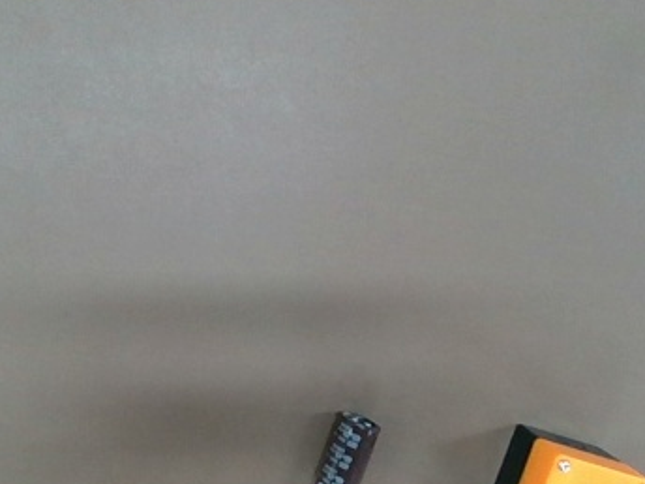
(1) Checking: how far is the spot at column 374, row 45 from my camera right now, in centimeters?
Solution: about 51.2 centimeters
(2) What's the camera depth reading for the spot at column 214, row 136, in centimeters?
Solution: about 49.9 centimeters
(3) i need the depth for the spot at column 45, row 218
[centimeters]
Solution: about 48.5 centimeters
